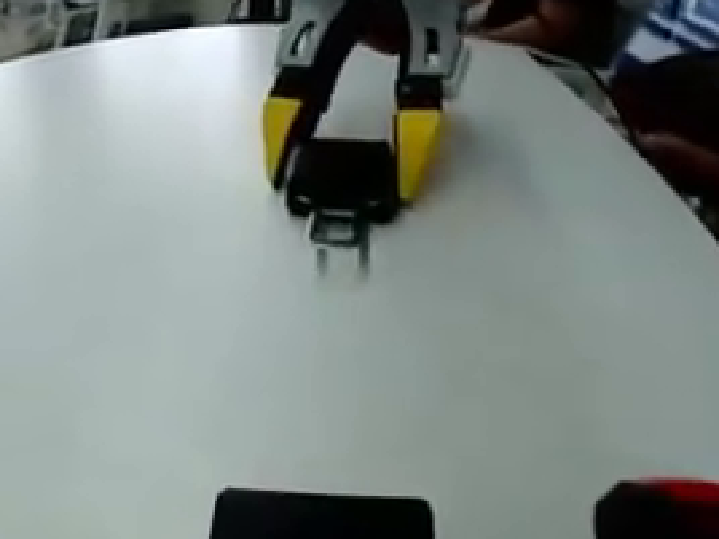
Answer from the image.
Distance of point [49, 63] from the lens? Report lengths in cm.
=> 57.1 cm.
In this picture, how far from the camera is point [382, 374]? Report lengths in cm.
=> Its depth is about 18.9 cm.
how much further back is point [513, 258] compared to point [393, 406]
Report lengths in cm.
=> Estimated 7.7 cm.
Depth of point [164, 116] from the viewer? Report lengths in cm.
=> 37.8 cm or so.
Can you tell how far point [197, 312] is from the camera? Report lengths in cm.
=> 20.6 cm, roughly.
